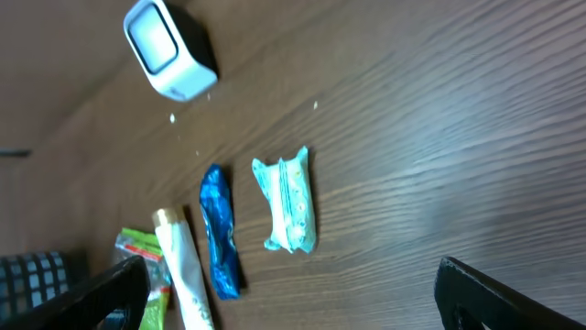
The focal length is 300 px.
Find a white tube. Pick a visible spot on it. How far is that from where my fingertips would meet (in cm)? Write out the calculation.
Where the fingertips would meet: at (289, 272), depth ≈ 9.5 cm
White tube: at (171, 227), depth ≈ 44.6 cm
Ahead = object depth − fingertip depth = 44.6 − 9.5 = 35.1 cm
Right of the fingertips ≈ -17.8 cm
Down from the fingertips ≈ 6.2 cm
Distance = √(ahead² + right² + down²) = √(35.1² + (-17.8)² + 6.2²) = 39.8 cm
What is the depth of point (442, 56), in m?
0.294
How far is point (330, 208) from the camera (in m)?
0.355
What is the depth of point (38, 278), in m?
0.571
